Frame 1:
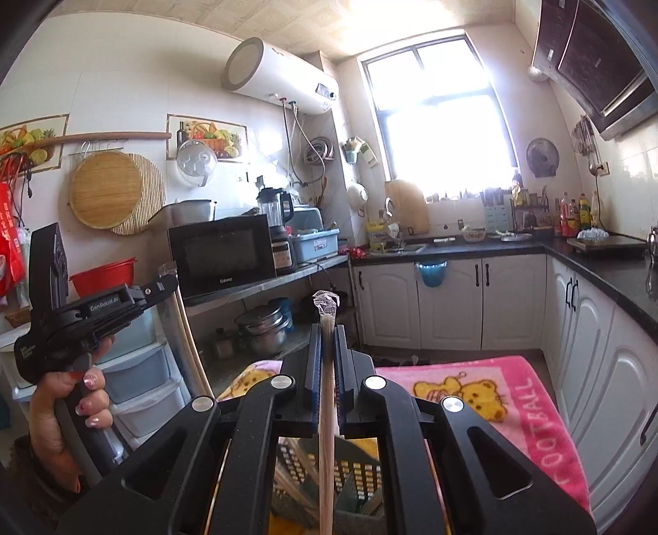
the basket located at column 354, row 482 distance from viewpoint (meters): 0.23
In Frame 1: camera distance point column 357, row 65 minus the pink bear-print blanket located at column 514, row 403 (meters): 1.51
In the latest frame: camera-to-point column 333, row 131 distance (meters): 1.82
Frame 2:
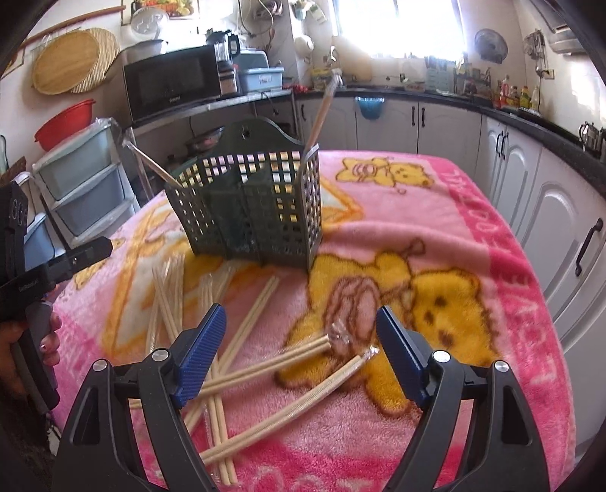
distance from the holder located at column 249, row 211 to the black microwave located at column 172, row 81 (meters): 0.86
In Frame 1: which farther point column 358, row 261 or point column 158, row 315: point column 358, row 261
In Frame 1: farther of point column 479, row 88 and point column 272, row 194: point column 479, row 88
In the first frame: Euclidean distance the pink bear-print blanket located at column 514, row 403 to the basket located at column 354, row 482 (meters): 0.37
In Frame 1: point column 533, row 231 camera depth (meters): 1.22
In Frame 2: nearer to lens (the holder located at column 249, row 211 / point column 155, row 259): holder located at column 249, row 211
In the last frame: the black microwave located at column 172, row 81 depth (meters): 0.63
